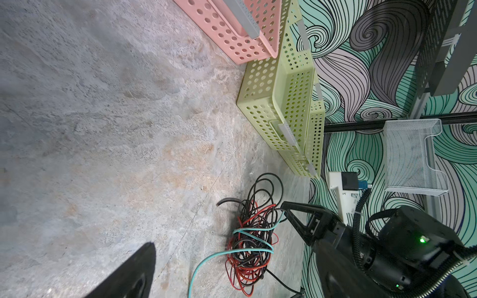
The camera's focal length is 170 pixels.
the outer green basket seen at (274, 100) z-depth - 281 millimetres
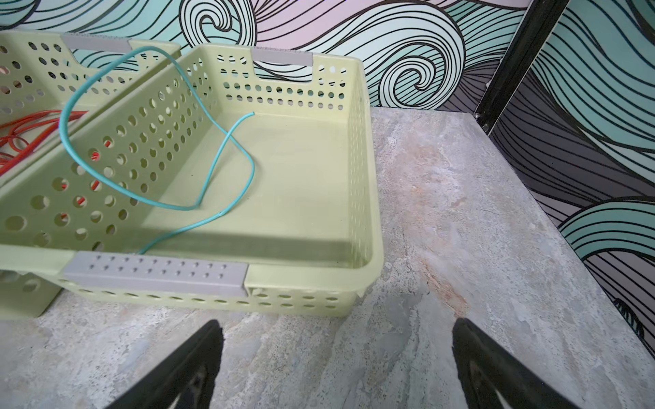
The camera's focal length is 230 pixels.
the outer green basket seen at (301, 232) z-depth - 218 millimetres
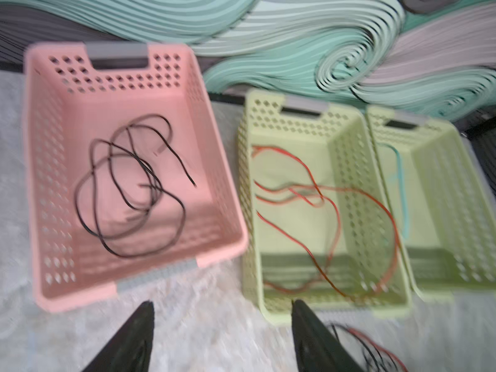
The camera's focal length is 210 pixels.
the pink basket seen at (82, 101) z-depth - 333 millimetres
